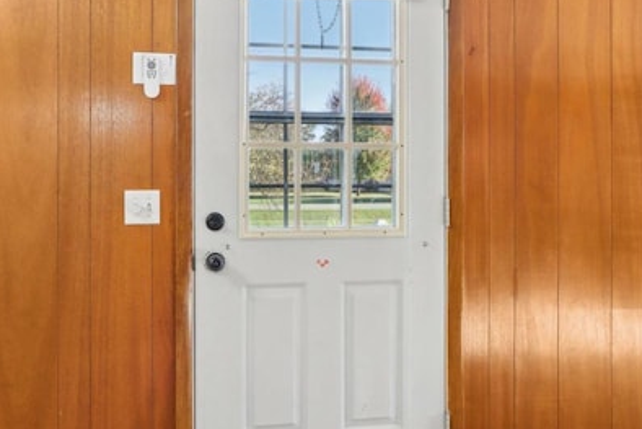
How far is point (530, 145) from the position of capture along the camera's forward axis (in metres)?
2.43

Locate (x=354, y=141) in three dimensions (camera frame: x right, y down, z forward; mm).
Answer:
(125, -282, 2264)

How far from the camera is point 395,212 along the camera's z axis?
233 centimetres

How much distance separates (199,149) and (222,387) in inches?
34.7

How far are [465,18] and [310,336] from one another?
1381mm

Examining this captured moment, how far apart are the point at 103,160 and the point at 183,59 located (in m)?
0.47

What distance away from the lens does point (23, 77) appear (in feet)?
6.59

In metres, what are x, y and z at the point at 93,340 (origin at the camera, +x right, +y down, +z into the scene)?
(-0.82, 0.45, 2.11)

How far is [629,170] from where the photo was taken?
2.54 m

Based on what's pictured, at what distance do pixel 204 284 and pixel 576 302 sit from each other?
4.96 feet

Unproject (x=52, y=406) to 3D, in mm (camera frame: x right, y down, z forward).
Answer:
(-951, 680, 2084)

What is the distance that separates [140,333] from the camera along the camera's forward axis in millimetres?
2146

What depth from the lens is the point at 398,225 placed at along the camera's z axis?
2329mm

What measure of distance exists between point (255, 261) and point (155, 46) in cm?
87

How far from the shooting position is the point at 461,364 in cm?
241

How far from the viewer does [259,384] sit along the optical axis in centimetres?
224

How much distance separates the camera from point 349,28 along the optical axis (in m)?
2.22

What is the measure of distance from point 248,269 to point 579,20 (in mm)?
1678
